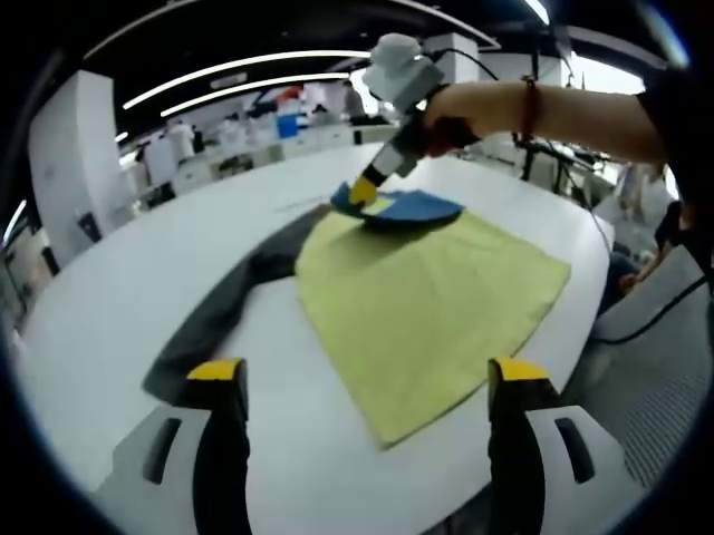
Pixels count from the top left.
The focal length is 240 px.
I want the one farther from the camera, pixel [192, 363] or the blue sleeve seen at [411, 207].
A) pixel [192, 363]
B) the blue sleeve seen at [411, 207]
B
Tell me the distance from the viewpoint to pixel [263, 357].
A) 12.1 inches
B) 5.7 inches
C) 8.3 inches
C
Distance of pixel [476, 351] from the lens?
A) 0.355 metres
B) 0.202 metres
B
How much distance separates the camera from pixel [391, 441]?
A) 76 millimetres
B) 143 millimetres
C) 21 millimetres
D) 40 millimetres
B
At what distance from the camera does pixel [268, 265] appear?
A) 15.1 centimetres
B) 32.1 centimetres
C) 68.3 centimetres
B
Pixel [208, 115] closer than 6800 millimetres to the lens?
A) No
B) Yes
B
